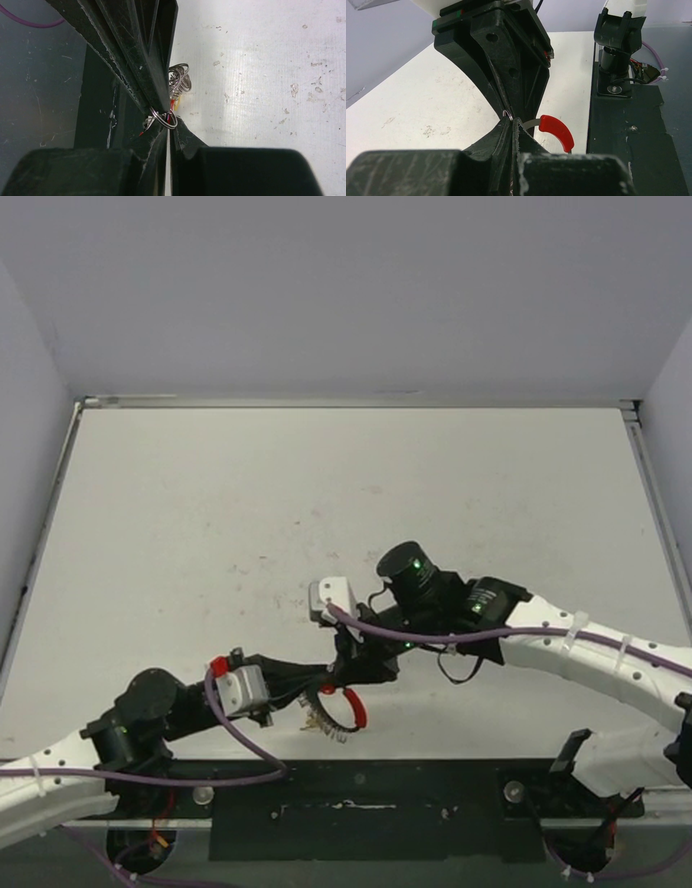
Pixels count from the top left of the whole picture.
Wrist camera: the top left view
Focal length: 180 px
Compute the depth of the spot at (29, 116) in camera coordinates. 0.352 meters.
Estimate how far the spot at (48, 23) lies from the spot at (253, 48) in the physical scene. 0.409 meters.
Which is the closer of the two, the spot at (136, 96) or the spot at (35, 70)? The spot at (136, 96).
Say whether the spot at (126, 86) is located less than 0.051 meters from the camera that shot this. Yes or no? No.
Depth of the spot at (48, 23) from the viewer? 0.369 meters.
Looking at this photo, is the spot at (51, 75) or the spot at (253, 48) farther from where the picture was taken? The spot at (51, 75).
